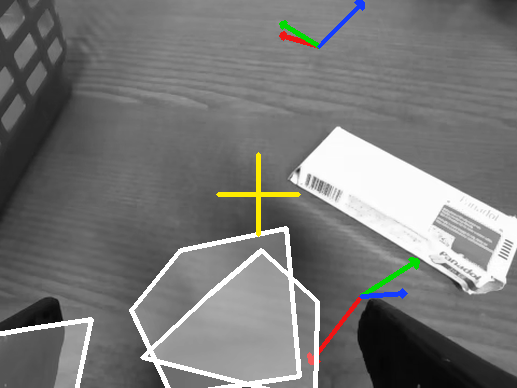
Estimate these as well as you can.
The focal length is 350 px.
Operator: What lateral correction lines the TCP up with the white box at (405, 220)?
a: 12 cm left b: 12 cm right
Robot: b
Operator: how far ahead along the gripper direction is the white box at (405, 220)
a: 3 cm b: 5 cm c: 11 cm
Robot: c
